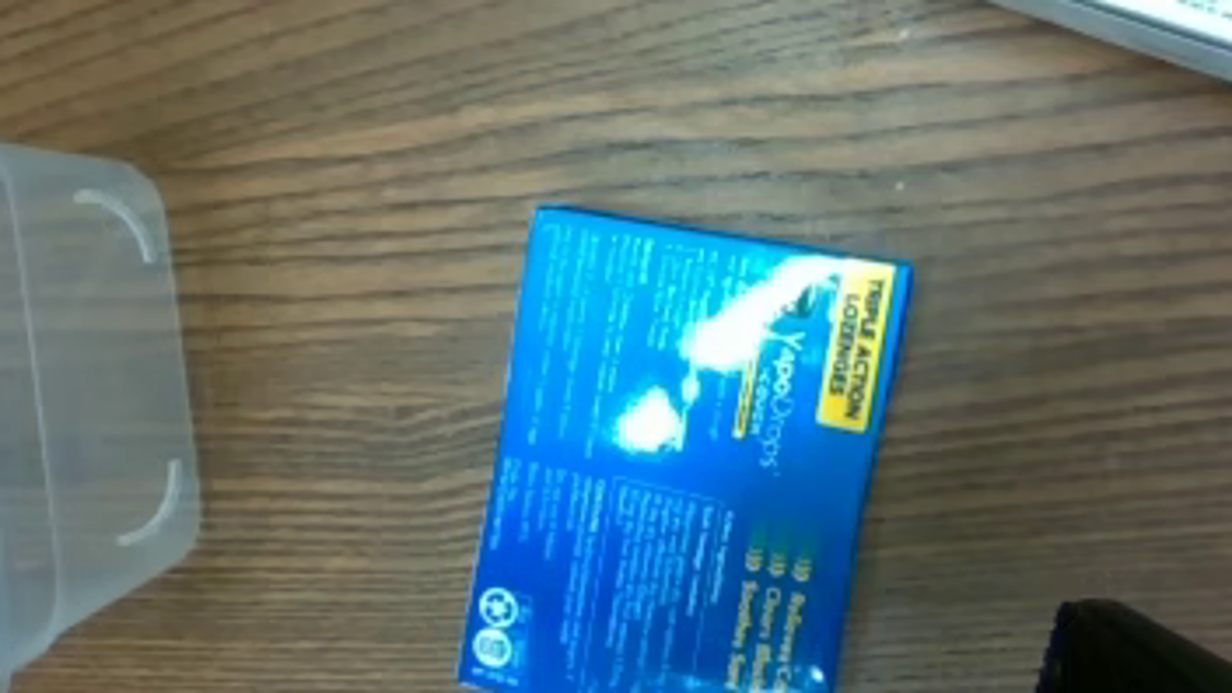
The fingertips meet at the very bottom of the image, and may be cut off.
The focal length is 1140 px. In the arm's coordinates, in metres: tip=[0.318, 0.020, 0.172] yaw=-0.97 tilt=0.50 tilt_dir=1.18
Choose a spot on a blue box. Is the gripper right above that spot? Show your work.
Blue box: at (708, 341)
Going straight down, the gripper lands at: (691, 400)
Offset right in the image ≈ 0.004 m
Offset up in the image ≈ 0.013 m
Image right, in the arm's axes = (cos(yaw), sin(yaw)) = (cos(-0.97), sin(-0.97)) = (0.565, -0.825)
Image up, in the arm's axes = (-sin(yaw), cos(yaw)) = (0.825, 0.565)
Move = offset right × image right + offset up × image up = 0.004 × (0.565, -0.825) + 0.013 × (0.825, 0.565) = (0.013, 0.004) m
Goal = tip + move = (0.318, 0.020) + (0.013, 0.004) = (0.331, 0.024) m
Length of the move = √(0.013² + 0.004²) = 0.014 m
Lined up (within 0.02 m)? 0.014 < 0.02, so yes
